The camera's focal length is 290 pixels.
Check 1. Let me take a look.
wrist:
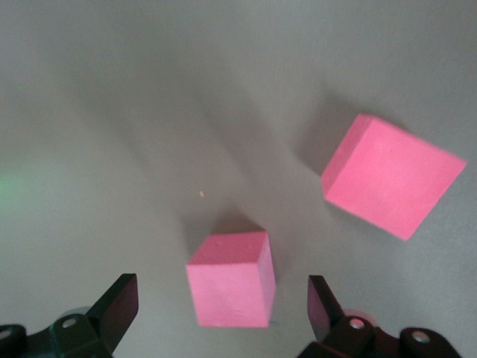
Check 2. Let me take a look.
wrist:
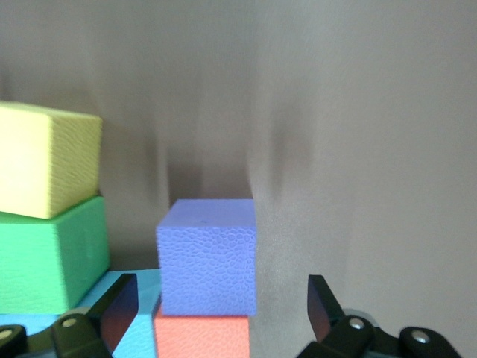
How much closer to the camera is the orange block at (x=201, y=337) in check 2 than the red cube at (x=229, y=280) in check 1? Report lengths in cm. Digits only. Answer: 5.3
